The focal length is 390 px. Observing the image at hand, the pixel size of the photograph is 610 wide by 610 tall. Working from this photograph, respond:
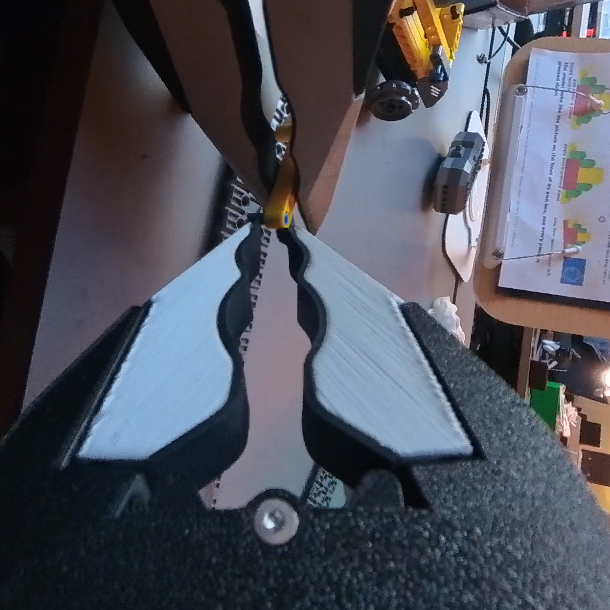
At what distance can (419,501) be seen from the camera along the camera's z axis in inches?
2.50

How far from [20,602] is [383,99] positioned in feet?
1.054

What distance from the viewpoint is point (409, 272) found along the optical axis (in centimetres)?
43.4

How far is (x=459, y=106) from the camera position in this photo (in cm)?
50.4

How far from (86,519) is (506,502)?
6.0 centimetres

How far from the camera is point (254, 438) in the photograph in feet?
0.808

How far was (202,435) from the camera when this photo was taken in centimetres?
6.8

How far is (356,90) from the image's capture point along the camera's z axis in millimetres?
120

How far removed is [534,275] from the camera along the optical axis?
474 millimetres

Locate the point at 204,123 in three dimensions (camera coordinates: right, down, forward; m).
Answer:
(-0.038, -0.068, 0.138)

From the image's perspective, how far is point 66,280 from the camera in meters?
0.136

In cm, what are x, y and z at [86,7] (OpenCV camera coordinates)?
(-8.1, -11.0, 13.0)

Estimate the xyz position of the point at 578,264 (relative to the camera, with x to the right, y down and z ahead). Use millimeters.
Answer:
(309, -50, 471)

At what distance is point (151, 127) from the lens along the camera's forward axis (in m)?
0.153

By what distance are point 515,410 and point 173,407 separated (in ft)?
0.202
